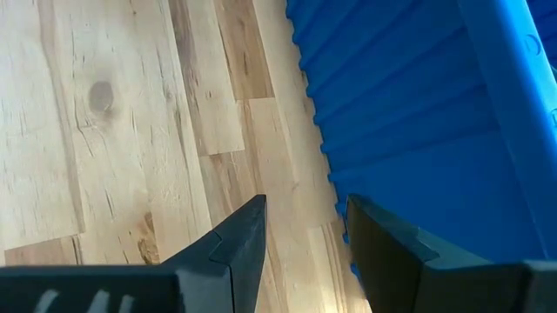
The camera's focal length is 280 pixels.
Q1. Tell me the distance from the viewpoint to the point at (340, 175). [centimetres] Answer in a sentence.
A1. The camera sees the point at (340, 175) at a depth of 27.7 cm.

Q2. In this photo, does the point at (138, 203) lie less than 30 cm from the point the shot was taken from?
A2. yes

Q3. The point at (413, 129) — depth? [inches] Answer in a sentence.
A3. In camera coordinates, the point at (413, 129) has a depth of 7.3 in.

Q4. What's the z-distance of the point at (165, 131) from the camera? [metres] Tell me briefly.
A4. The depth of the point at (165, 131) is 0.239 m.

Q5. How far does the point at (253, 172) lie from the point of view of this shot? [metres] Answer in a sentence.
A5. From where the picture was taken, the point at (253, 172) is about 0.265 m away.

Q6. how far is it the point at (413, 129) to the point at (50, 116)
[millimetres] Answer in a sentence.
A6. The vector from the point at (413, 129) to the point at (50, 116) has a length of 259 mm.

